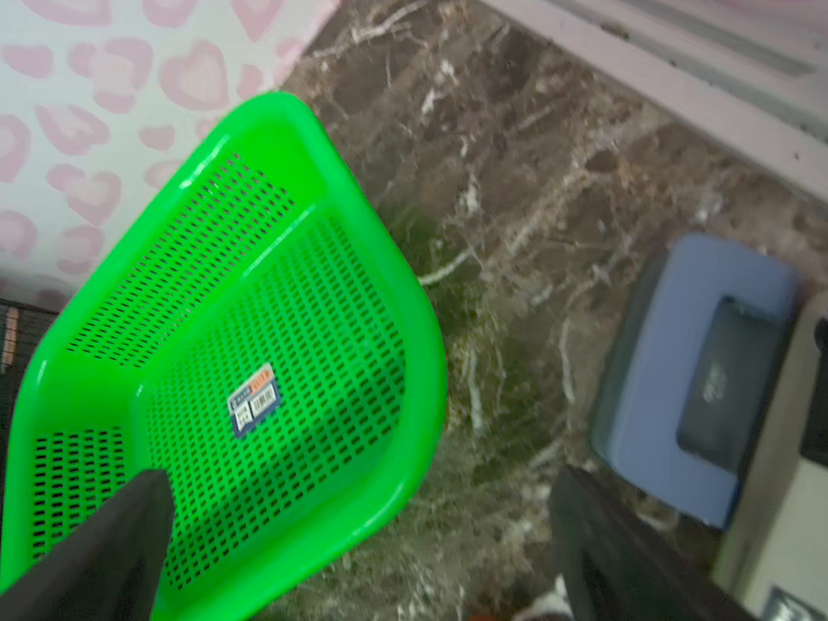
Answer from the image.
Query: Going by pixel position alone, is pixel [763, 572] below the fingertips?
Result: Yes
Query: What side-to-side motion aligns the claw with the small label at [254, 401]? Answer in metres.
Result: Left: 0.086 metres
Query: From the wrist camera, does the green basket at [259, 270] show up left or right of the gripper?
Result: Left
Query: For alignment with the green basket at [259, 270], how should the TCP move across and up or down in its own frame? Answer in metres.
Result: Left: 0.093 metres, then down: 0.091 metres
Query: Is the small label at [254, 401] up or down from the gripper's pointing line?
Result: Down
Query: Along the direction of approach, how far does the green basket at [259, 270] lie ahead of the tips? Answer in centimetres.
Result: Around 27.0 centimetres
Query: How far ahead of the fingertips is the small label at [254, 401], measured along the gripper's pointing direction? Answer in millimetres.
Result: Around 189 millimetres
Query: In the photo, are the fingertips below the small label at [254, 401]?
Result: Yes
